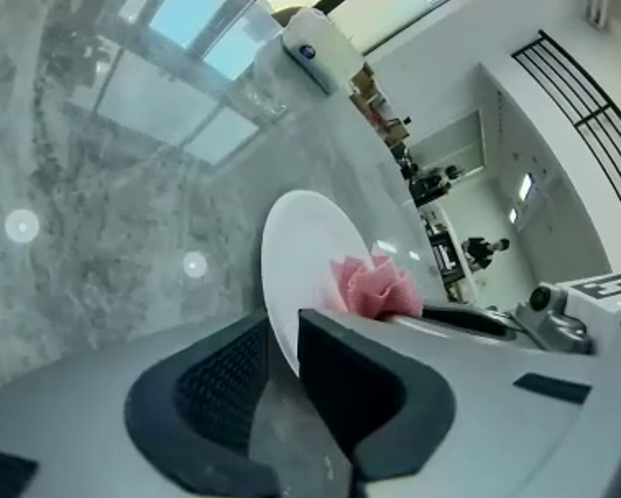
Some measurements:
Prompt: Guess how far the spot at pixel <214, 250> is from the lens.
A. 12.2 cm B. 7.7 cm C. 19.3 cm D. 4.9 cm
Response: A

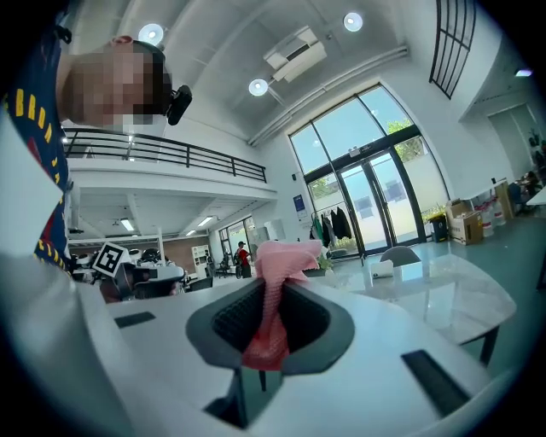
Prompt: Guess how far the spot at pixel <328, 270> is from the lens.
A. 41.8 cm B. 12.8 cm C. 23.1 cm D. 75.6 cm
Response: D

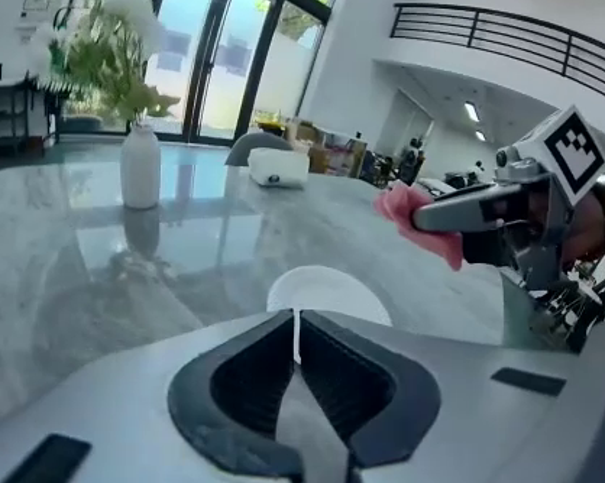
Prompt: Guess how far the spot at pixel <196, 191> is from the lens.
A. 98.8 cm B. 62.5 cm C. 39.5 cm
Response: C

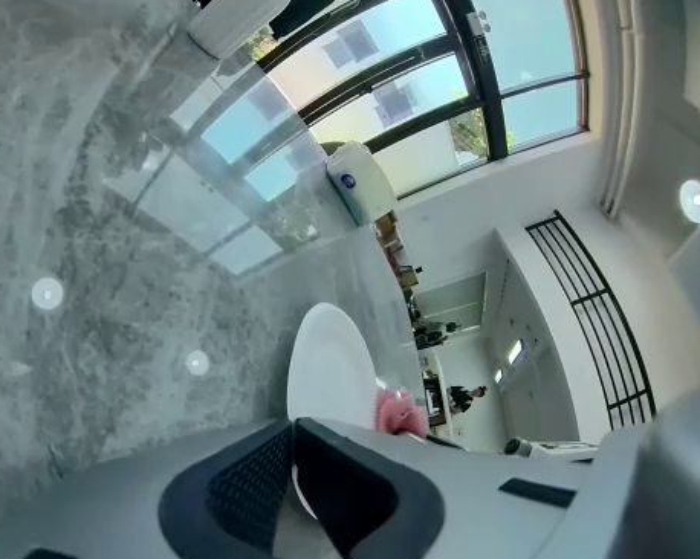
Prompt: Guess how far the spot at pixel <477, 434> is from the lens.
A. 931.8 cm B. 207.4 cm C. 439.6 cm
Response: C

